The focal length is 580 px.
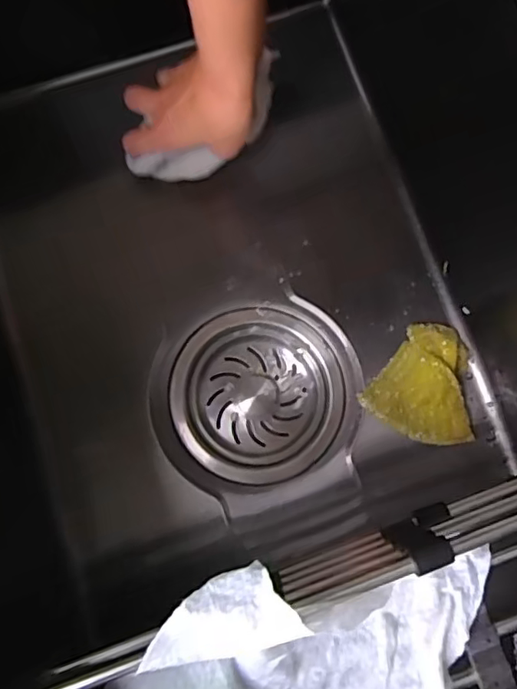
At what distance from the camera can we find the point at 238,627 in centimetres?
23.7

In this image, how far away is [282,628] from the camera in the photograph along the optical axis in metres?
0.230

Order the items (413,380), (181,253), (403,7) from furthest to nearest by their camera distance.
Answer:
(181,253), (403,7), (413,380)

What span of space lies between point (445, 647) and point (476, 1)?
50.8cm

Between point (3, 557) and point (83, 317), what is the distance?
264 mm

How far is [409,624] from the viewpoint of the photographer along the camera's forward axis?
30.4 cm

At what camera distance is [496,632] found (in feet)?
1.006

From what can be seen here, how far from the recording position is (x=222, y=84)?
0.354 m

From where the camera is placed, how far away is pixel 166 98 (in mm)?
421

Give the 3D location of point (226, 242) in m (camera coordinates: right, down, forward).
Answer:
(-0.039, -0.125, 0.707)

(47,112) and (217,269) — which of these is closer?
(47,112)

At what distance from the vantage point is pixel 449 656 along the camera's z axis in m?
0.302

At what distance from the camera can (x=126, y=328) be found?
0.688 m

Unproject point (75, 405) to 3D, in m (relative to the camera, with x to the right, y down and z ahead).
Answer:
(-0.206, 0.069, 0.655)

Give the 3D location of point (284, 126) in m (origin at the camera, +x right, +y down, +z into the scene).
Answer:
(0.032, -0.270, 0.714)

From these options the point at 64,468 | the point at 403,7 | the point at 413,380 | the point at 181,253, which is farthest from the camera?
the point at 181,253

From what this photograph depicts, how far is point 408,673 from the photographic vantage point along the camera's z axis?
0.301 m

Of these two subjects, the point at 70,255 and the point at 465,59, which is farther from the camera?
the point at 70,255

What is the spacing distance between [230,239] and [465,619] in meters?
0.509

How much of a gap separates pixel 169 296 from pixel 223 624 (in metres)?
0.504

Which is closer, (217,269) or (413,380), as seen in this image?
(413,380)

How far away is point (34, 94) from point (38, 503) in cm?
39.6

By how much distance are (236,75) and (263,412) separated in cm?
26.6
